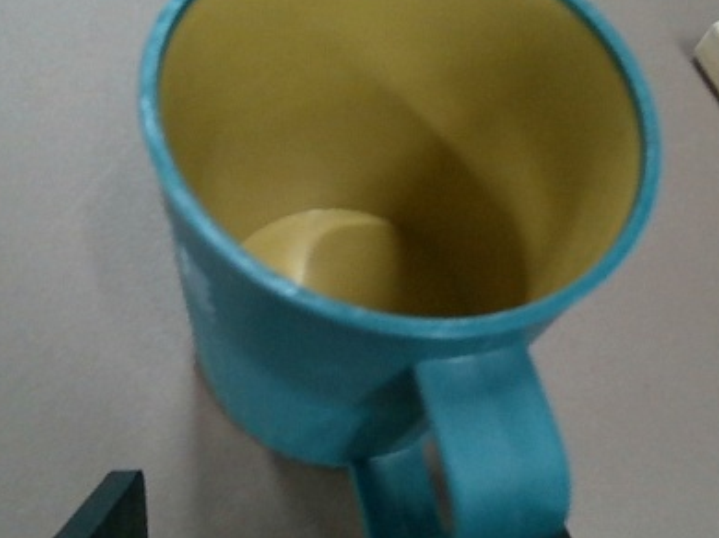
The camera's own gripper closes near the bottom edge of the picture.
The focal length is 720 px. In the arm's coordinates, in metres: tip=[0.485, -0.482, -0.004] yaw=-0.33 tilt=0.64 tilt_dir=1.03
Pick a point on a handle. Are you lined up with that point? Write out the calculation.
Handle: at (493, 424)
Where the gripper would land, going straight down: (321, 527)
Error right in the picture ≈ 0.016 m
Error up in the picture ≈ -0.002 m
Picture right, in the arm's axes = (cos(yaw), sin(yaw)) = (cos(-0.33), sin(-0.33)) = (0.946, -0.324)
Picture up, in the arm's axes = (-sin(yaw), cos(yaw)) = (0.324, 0.946)
Move = error right × picture right + error up × picture up = 0.016 × (0.946, -0.324) + (-0.002) × (0.324, 0.946) = (0.014, -0.007) m
Goal = tip + move = (0.485, -0.482) + (0.014, -0.007) = (0.499, -0.489) m
Length of the move = √(0.014² + (-0.007)²) = 0.016 m
Lined up (within 0.02 m)? 0.016 < 0.02, so yes
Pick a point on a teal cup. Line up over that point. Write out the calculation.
Teal cup: at (402, 133)
Where the gripper would land, going straight down: (321, 527)
Error right in the picture ≈ 0.014 m
Error up in the picture ≈ 0.084 m
Picture right, in the arm's axes = (cos(yaw), sin(yaw)) = (cos(-0.33), sin(-0.33)) = (0.946, -0.324)
Picture up, in the arm's axes = (-sin(yaw), cos(yaw)) = (0.324, 0.946)
Move = error right × picture right + error up × picture up = 0.014 × (0.946, -0.324) + 0.084 × (0.324, 0.946) = (0.040, 0.075) m
Goal = tip + move = (0.485, -0.482) + (0.040, 0.075) = (0.525, -0.407) m
Length of the move = √(0.040² + 0.075²) = 0.085 m
Lined up before the move (within 0.02 m)? 0.085 ≥ 0.02, so no
